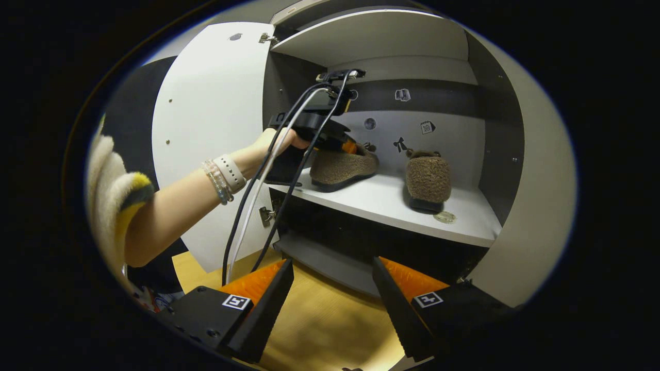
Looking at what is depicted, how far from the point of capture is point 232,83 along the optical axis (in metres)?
0.235

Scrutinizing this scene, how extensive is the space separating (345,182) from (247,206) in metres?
0.240

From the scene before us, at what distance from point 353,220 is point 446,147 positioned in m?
0.397

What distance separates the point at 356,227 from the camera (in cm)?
51.0

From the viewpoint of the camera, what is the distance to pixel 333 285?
40.7 cm

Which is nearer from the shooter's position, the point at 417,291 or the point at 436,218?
the point at 417,291

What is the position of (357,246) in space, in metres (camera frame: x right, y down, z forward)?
(0.069, 0.174, 0.417)

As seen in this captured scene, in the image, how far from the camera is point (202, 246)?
0.865 feet

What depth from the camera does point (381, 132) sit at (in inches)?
17.61

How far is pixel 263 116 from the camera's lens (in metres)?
0.337

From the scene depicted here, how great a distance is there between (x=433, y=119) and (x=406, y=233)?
38.9 cm

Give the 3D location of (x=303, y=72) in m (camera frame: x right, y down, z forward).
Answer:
(-0.089, -0.425, 0.387)

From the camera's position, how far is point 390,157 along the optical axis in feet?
1.511

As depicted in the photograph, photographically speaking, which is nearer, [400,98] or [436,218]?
[436,218]

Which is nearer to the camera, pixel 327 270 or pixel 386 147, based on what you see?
pixel 327 270

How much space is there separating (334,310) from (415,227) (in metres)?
0.336

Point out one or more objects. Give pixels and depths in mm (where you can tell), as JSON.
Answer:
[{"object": "shoe shelf", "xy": [392, 203], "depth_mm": 255}, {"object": "wooden floor", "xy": [319, 324]}]

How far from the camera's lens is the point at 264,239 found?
0.403 metres
